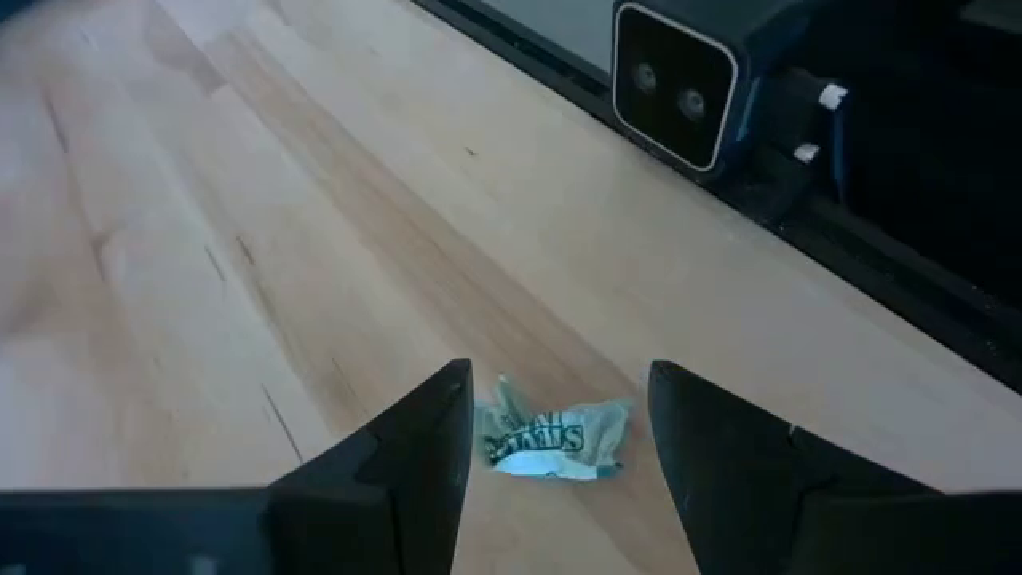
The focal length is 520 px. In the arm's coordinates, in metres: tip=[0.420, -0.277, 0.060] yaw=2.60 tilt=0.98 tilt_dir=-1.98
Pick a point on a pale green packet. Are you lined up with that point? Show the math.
Pale green packet: pixel (554, 444)
Spot straight below the gripper: (579, 435)
Offset right in the picture ≈ -0.007 m
Offset up in the picture ≈ -0.002 m
Picture right, in the arm's axes = (cos(yaw), sin(yaw)) = (cos(2.60), sin(2.60)) = (-0.857, 0.516)
Picture up, in the arm's axes = (-sin(yaw), cos(yaw)) = (-0.516, -0.857)
Move = offset right · picture right + offset up · picture up = -0.007 · (-0.857, 0.516) + (-0.002) · (-0.516, -0.857) = (0.007, -0.002) m
New position = tip + move = (0.420, -0.277) + (0.007, -0.002) = (0.427, -0.279) m
Distance to move = √(0.007² + (-0.002)²) = 0.007 m
Lined up (within 0.02 m)? 0.007 < 0.02, so yes
